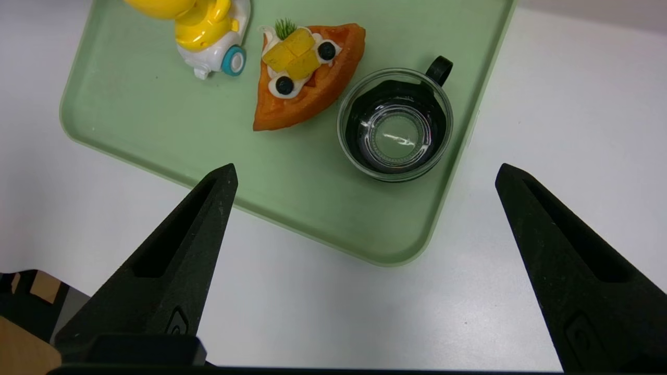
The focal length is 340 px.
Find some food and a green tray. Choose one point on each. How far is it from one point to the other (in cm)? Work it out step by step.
Food: pixel (311, 55), depth ≈ 23.8 cm
Green tray: pixel (168, 120), depth ≈ 32.4 cm
Difference across the image ≈ 14.7 cm
Depth difference = 32.4 - 23.8 = 8.6 cm
Distance = √(difference across the image² + depth difference²) = √(14.7² + 8.6²) = 17.0 cm
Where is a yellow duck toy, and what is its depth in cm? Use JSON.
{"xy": [211, 20], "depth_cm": 26.5}
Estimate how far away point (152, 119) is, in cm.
32.8
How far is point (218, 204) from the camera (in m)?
0.101
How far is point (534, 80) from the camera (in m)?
0.256
